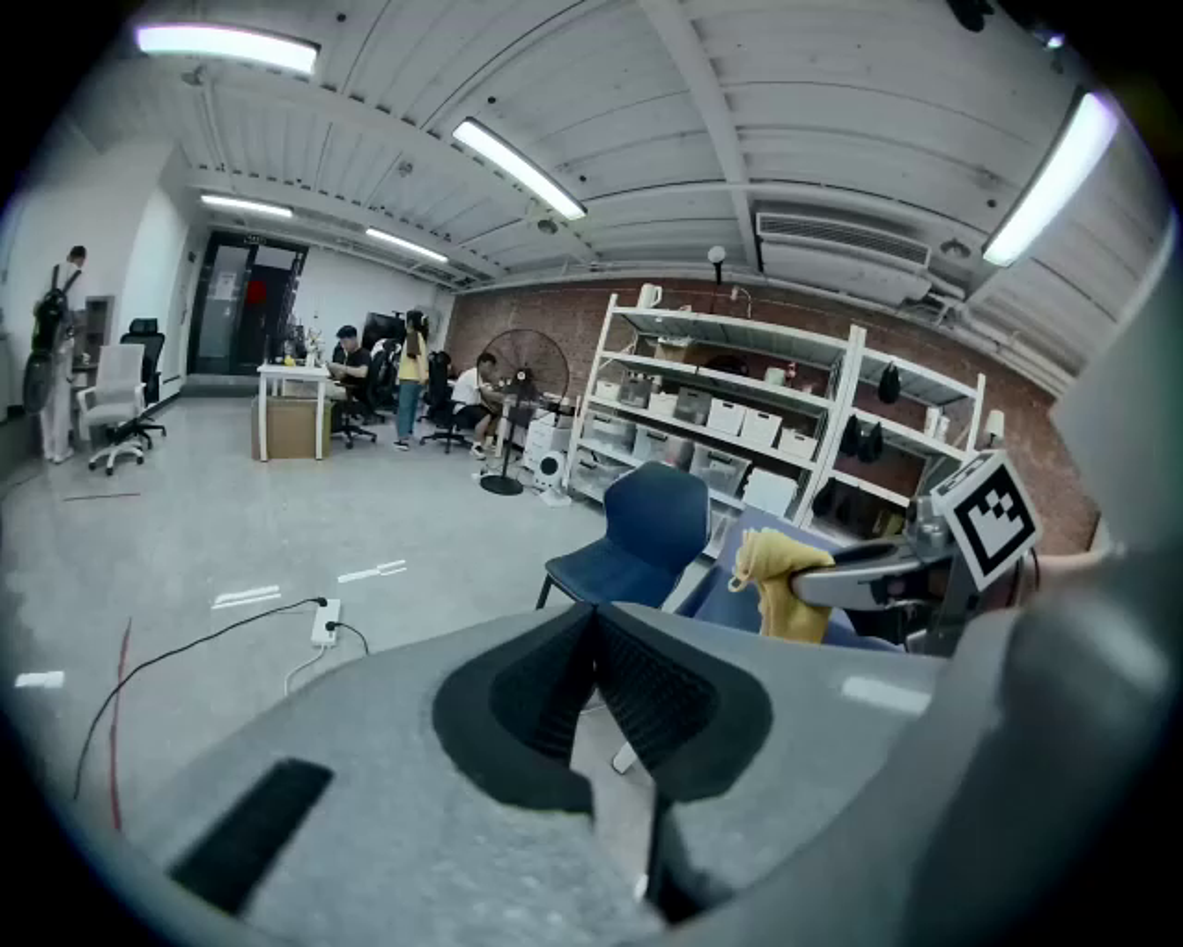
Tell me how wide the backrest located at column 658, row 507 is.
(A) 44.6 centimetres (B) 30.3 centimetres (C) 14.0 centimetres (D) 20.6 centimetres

(A)

